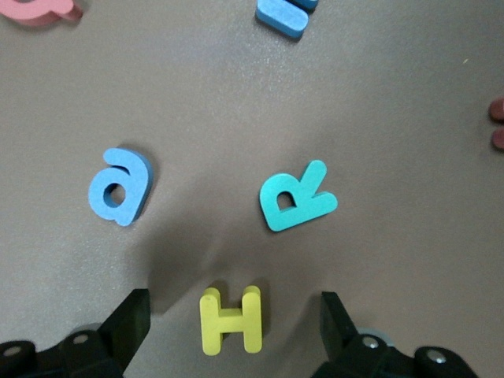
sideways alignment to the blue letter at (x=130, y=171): left: 45 mm
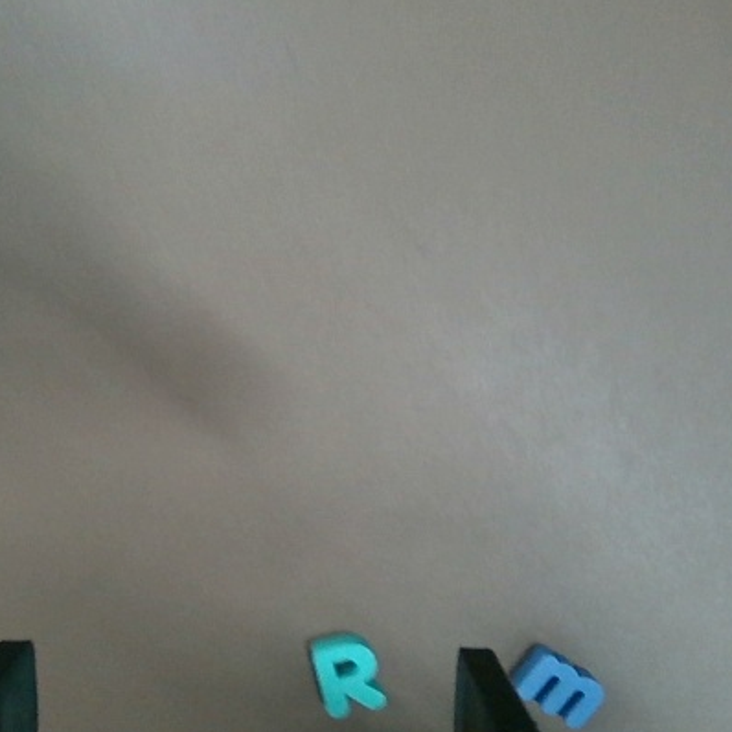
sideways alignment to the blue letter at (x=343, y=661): right: 31 mm
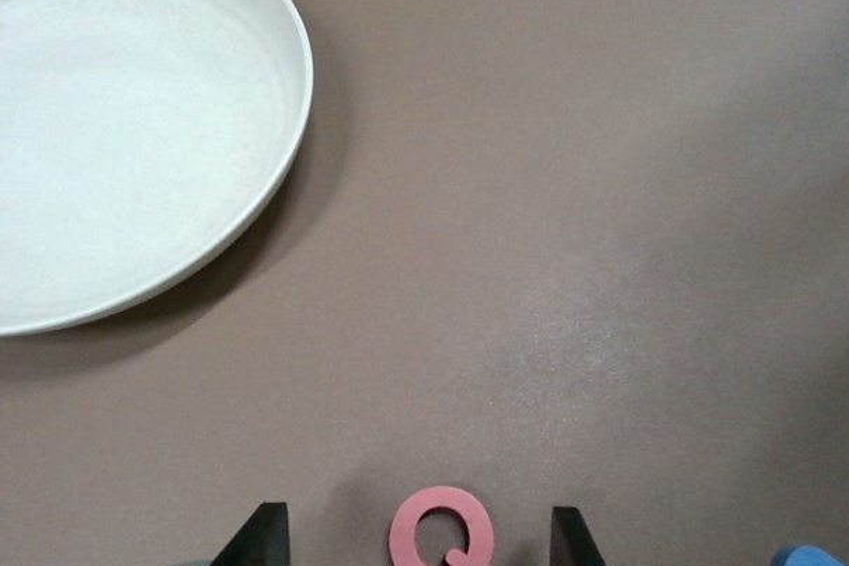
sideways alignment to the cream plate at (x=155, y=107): left: 118 mm
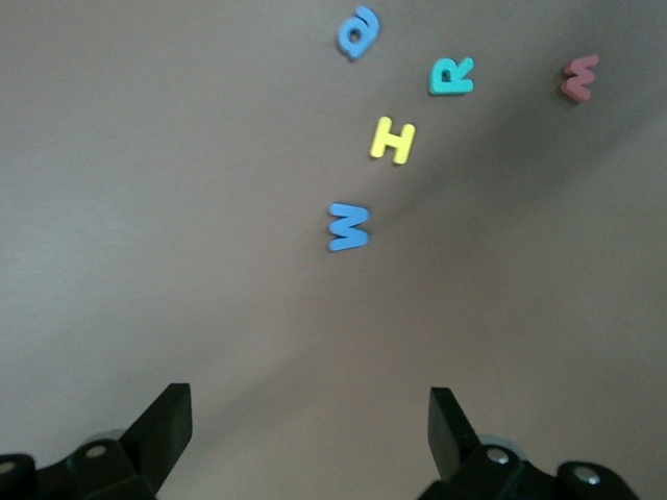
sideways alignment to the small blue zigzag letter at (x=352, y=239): right: 23 mm
